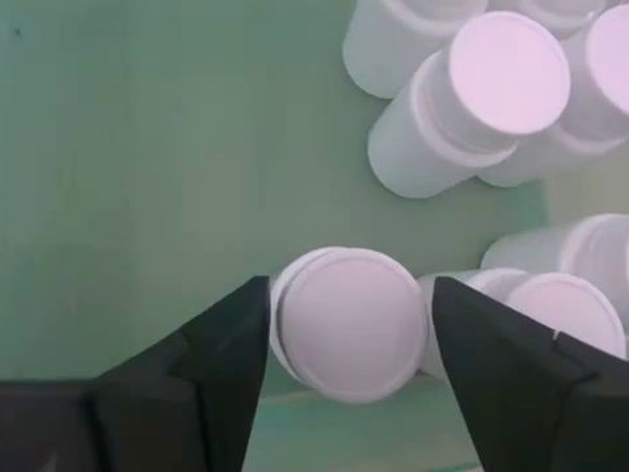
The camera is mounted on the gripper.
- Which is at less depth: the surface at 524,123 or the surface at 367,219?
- The surface at 524,123.
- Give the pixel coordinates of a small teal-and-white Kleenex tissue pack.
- Small teal-and-white Kleenex tissue pack not found.
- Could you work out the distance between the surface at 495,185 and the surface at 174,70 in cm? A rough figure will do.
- 14 cm.
